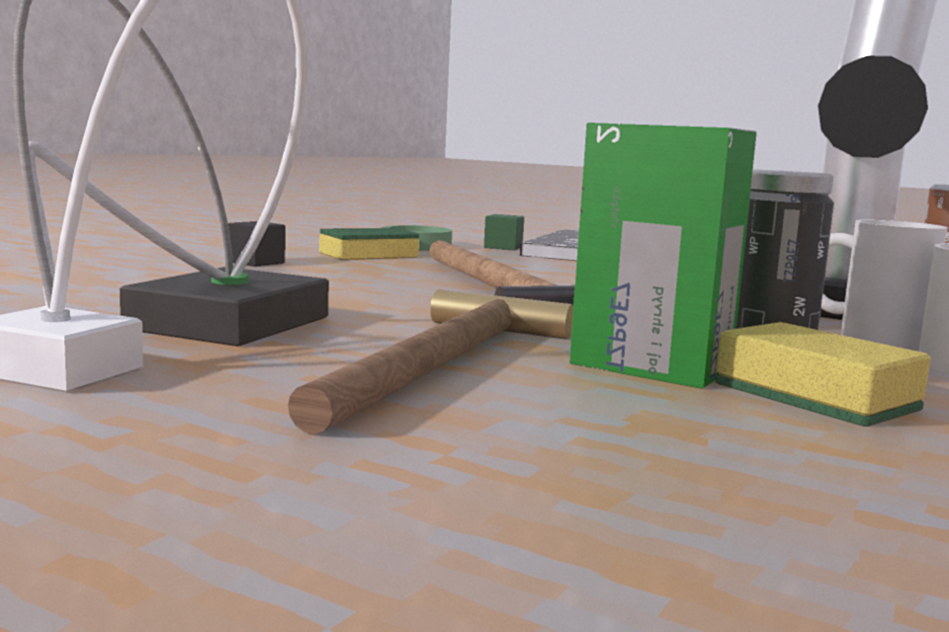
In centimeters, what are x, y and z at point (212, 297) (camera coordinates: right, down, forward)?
(-17.9, -1.2, 61.6)

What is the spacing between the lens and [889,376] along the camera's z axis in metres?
0.507

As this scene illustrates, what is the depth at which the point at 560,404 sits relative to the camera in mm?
518

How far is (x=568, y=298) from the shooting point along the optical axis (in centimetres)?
76.7

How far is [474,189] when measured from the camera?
2.641 metres

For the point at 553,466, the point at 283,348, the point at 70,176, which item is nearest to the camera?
the point at 553,466

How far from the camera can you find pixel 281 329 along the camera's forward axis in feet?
2.169

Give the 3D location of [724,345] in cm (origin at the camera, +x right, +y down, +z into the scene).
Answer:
(15.8, 1.8, 57.2)

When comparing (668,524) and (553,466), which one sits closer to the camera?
(668,524)

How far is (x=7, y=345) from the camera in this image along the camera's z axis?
19.73 inches

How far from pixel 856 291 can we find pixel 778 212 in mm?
140

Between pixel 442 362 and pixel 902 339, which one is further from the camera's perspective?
pixel 902 339

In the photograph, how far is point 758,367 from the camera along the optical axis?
1.815 feet

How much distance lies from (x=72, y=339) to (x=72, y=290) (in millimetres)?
324

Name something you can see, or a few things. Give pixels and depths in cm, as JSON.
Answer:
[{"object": "sponge", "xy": [369, 243], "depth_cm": 106.5}, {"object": "jar", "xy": [786, 249], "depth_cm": 62.9}]

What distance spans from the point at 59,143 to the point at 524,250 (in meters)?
3.203

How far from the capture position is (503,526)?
1.151ft

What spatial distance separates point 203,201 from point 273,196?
116.5 cm
